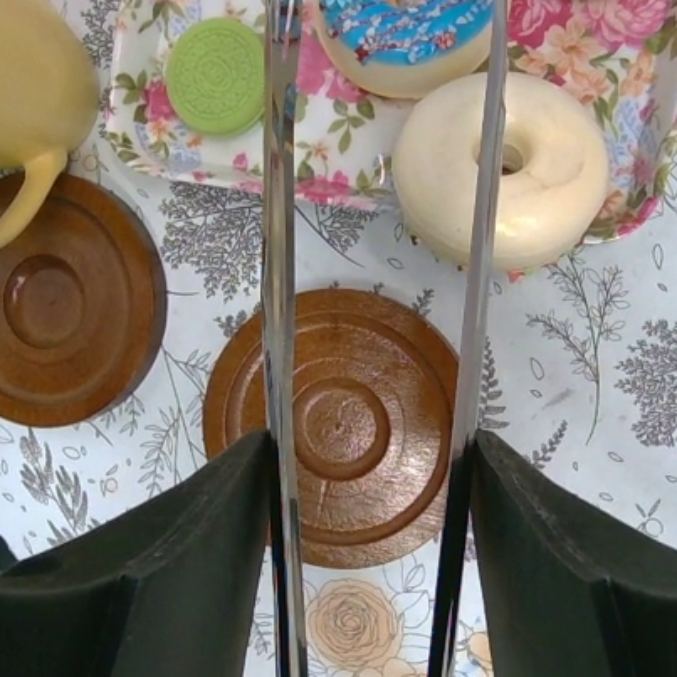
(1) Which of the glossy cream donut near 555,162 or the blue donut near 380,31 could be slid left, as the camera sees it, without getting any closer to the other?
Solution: the blue donut
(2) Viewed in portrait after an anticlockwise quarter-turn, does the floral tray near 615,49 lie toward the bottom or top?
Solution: top
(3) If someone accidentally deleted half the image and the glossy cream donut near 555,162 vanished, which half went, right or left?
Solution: right
